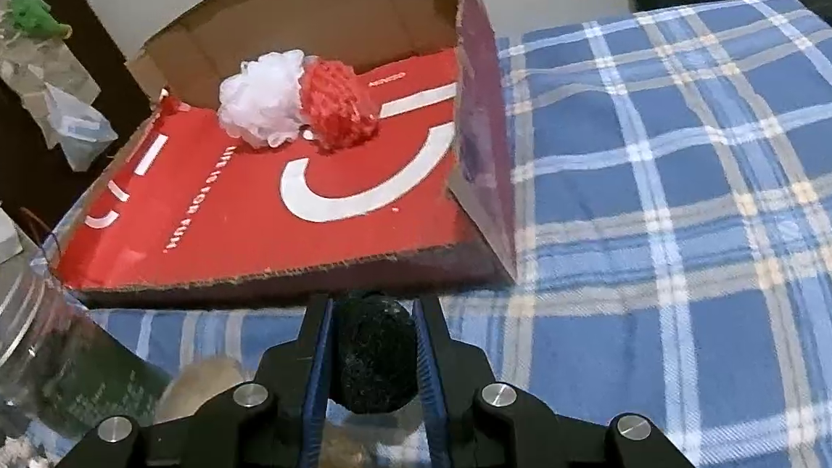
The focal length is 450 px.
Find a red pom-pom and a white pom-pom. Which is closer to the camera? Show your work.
Red pom-pom: pixel (339, 109), depth ≈ 30.6 cm
White pom-pom: pixel (262, 96), depth ≈ 36.1 cm
Compare the depths: 30.6 < 36.1
Closer to the camera: red pom-pom
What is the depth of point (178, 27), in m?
0.419
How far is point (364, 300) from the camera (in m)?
0.115
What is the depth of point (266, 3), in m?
0.385
